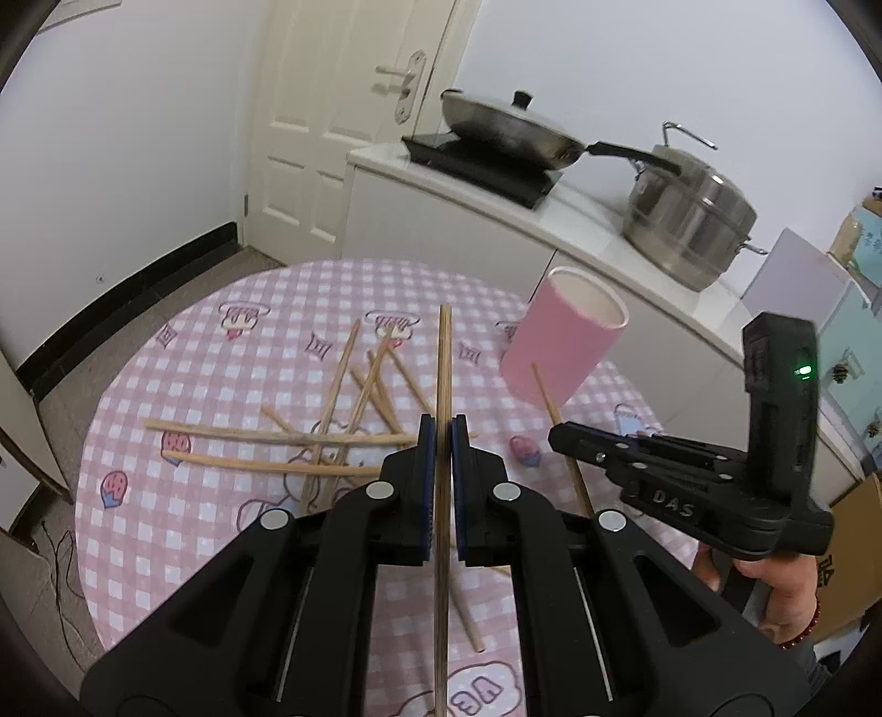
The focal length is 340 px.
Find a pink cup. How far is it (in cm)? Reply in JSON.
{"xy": [577, 317], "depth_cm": 24.2}
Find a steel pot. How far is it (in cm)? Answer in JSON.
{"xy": [690, 220], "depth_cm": 48.1}
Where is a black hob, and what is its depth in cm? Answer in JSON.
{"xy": [516, 180], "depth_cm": 51.6}
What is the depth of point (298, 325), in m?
0.30
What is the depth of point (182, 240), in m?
1.18
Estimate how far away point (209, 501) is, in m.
0.16
